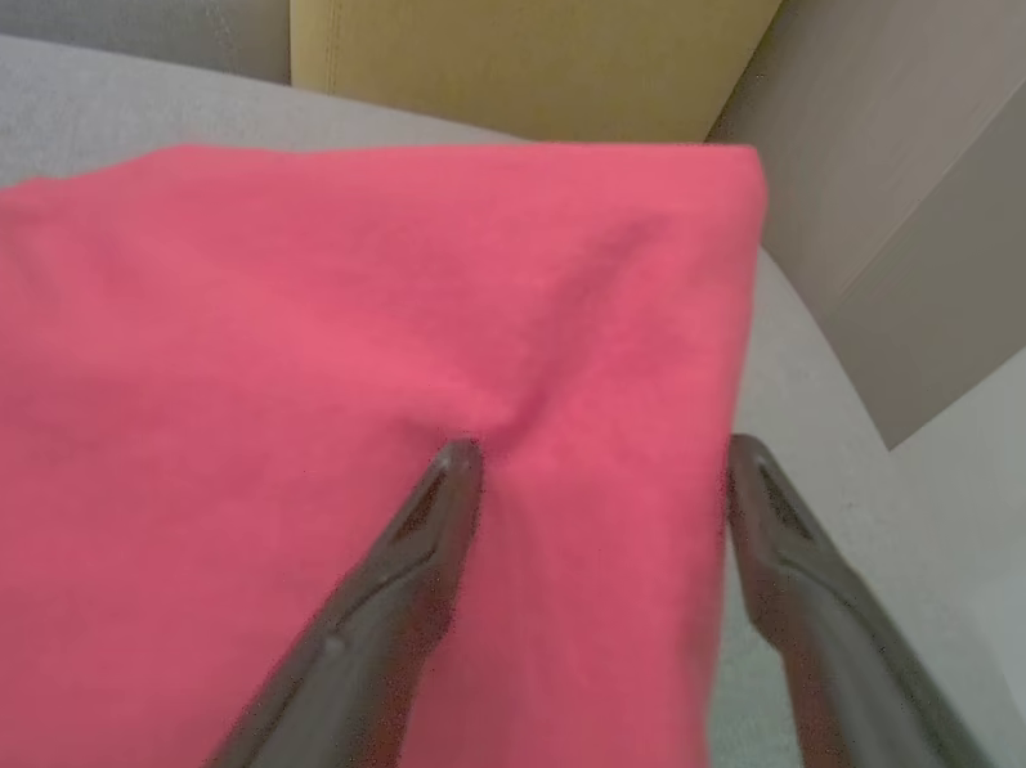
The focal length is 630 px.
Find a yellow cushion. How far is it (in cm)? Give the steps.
Position in the image: (549, 16)
Edge pixels: (291, 16), (771, 16)
Size in the image = 771 - 291 = 480 px
Physical size ≈ 31.5 cm
Distance from the camera = focal length * physical size / size in the image = 630 * 31.5 / 480 = 41.3 cm
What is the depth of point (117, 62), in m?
0.28
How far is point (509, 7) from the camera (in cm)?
38.2
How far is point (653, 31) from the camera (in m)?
0.41
